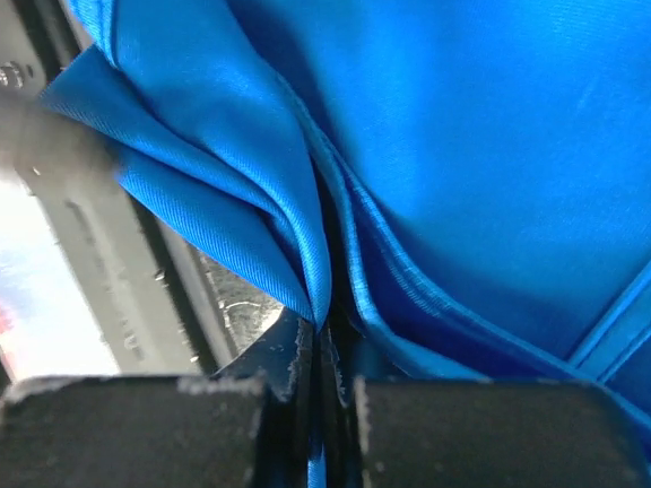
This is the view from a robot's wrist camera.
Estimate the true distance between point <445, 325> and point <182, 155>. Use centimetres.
7.6
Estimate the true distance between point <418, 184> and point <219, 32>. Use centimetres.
5.9
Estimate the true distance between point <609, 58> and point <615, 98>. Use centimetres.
0.8
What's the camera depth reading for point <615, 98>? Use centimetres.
8.3
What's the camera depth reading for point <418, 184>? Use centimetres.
10.8
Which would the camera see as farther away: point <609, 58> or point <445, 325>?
point <445, 325>
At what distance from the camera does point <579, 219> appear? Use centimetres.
9.3
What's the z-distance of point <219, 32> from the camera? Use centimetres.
10.0
